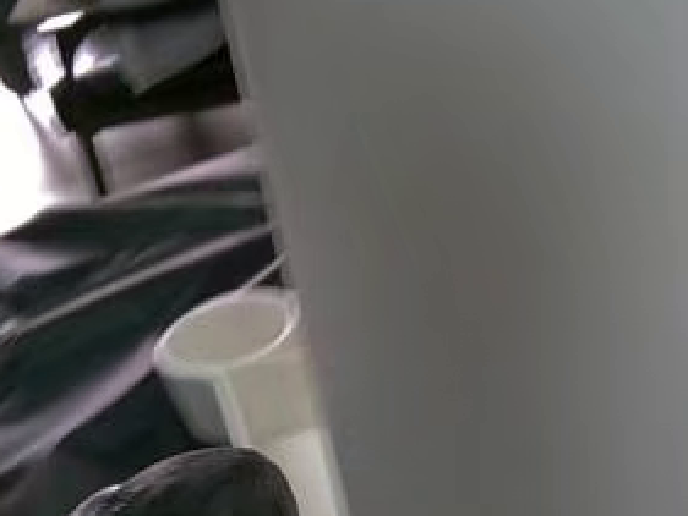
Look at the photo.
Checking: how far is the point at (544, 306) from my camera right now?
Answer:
7.4 cm
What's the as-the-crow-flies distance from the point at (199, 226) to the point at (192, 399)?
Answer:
19.0 cm
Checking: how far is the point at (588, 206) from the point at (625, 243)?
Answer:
0.4 cm
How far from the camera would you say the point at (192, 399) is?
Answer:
36.1 cm
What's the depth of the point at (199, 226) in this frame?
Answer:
53.8 cm
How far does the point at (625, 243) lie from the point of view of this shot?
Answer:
7.4 cm
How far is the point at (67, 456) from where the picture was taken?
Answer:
38.6 cm
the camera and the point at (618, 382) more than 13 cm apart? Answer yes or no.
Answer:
no
